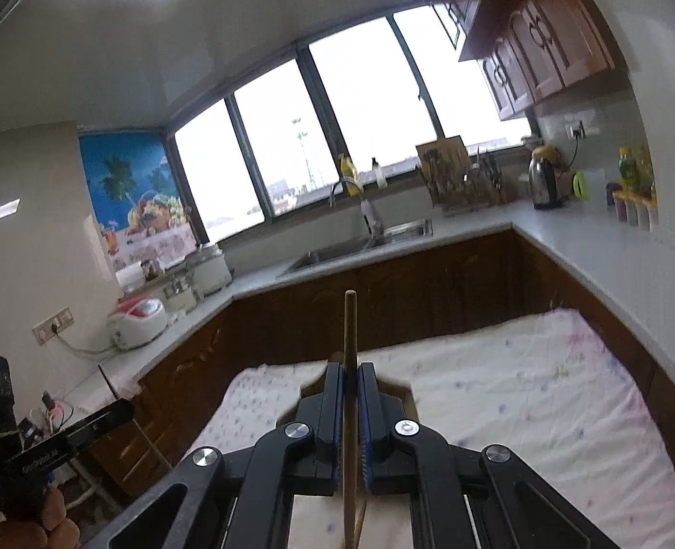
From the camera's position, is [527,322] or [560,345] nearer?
[560,345]

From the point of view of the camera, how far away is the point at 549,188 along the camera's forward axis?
999mm

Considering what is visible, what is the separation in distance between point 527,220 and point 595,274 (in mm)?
615

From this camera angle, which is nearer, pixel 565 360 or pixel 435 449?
pixel 435 449

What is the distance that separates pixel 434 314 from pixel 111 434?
142.9cm

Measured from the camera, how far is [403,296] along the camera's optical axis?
1.313 m

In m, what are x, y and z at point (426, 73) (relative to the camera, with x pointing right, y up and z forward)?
(0.564, 1.318, 1.564)

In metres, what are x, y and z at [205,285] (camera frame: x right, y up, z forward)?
(-0.838, -0.060, 1.769)

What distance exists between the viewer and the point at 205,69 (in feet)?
5.116

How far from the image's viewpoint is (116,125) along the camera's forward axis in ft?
5.123

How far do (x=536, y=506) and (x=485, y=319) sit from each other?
136.4cm

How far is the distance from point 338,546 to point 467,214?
150.4 cm

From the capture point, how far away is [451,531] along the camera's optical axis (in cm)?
3.9

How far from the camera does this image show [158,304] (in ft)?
4.304

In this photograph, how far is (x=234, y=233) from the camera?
220.9cm

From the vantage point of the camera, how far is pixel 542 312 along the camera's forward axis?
2.945 feet

